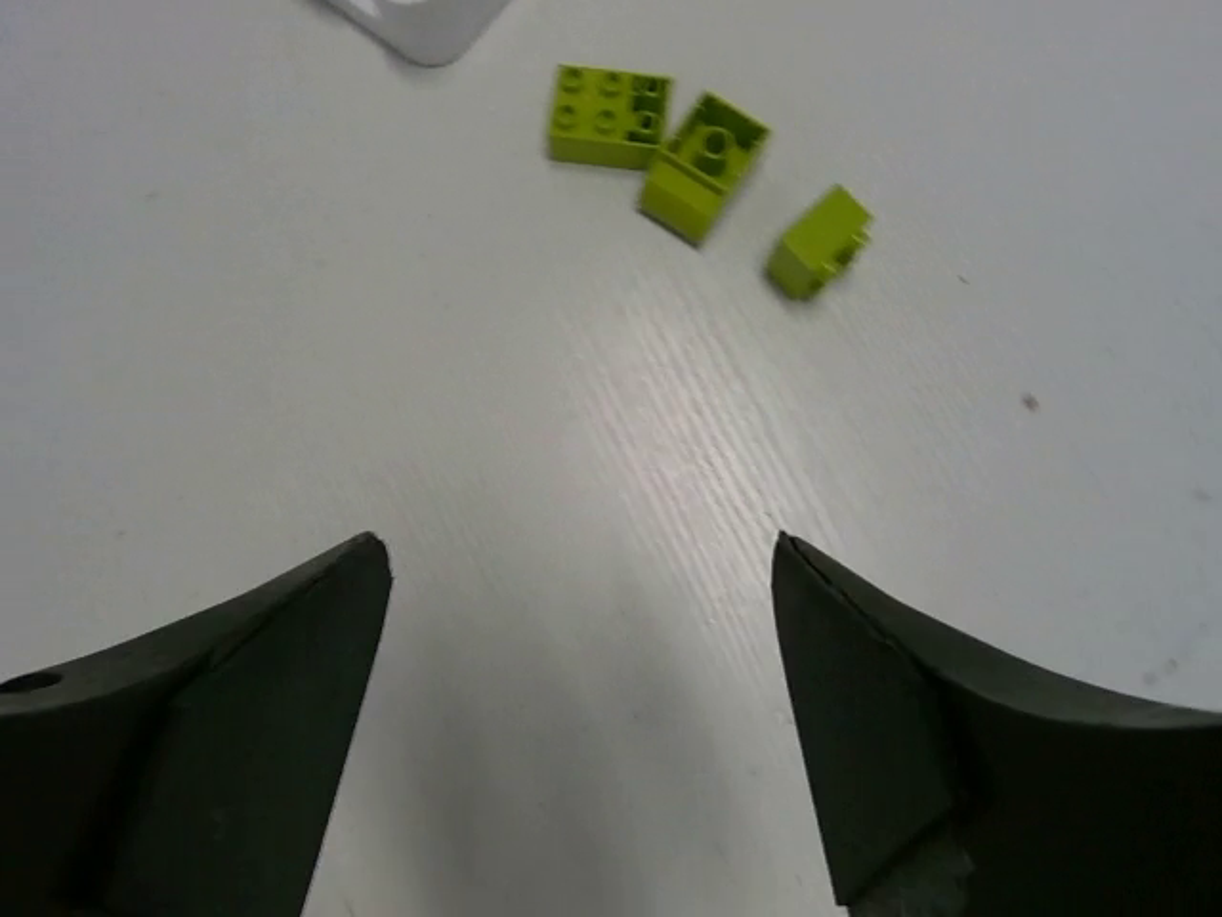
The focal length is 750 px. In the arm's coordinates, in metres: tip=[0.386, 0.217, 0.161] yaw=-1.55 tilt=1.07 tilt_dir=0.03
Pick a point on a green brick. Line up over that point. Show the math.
Green brick: at (608, 113)
Where the gripper would land: (600, 578)
Gap right in the image: about 0.001 m
Gap up in the image: about 0.181 m
Image right, in the arm's axes = (cos(yaw), sin(yaw)) = (cos(-1.55), sin(-1.55)) = (0.021, -1.000)
Image up, in the arm's axes = (-sin(yaw), cos(yaw)) = (1.000, 0.021)
Move = gap right * image right + gap up * image up = 0.001 * (0.021, -1.000) + 0.181 * (1.000, 0.021) = (0.181, 0.003) m
New position = tip + move = (0.386, 0.217) + (0.181, 0.003) = (0.567, 0.220) m
Length of the move = sqrt(0.181^2 + 0.003^2) = 0.181 m
Lined up before the move (within 0.02 m)? 0.181 >= 0.02, so no
